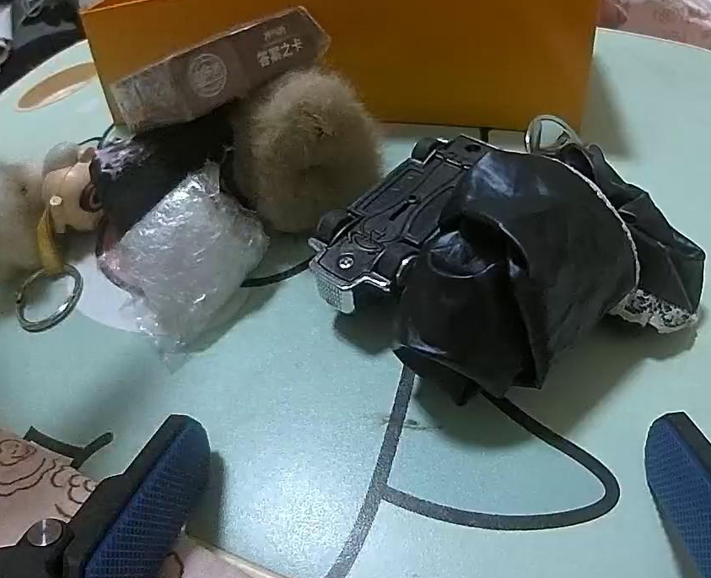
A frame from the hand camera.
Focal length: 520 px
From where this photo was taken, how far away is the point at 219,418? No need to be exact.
Depth: 0.13 meters.

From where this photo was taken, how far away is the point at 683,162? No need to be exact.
Depth: 0.19 meters.

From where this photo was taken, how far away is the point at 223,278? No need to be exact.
Depth: 0.15 meters.

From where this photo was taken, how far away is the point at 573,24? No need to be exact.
Depth: 0.16 meters.

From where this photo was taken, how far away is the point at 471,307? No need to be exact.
Depth: 0.11 meters.

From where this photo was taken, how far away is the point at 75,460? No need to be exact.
Depth: 0.13 meters.

